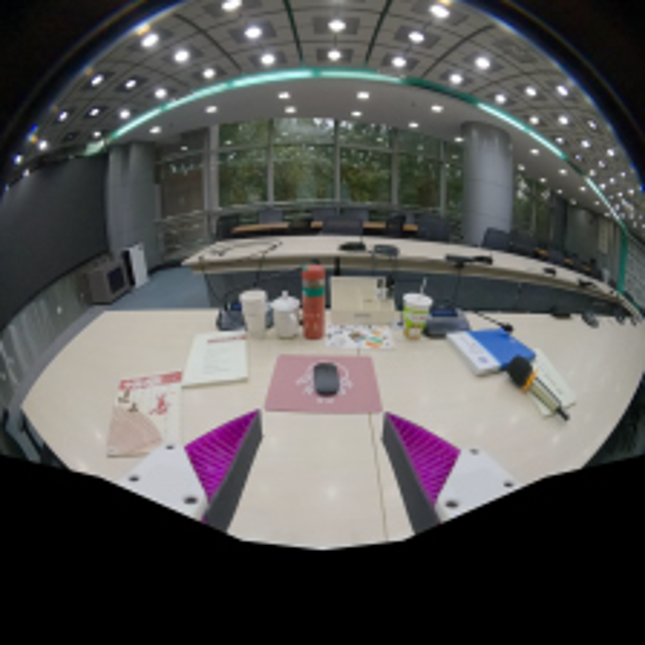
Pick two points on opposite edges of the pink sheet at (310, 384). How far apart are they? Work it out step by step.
True size ≈ 25.3 cm
Edge pixels: (272, 384), (375, 384)
Apparent size = 375 − 272 = 103 px
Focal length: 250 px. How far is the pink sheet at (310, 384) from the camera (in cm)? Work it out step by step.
Distance = focal length × true size / apparent size = 250 × 25.3 / 103 = 61.4 cm
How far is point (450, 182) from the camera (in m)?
4.851
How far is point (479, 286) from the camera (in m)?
2.529
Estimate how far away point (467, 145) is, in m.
3.079
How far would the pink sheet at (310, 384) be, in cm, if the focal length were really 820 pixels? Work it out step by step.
Distance = focal length × true size / apparent size = 820 × 25.3 / 103 = 201.4 cm
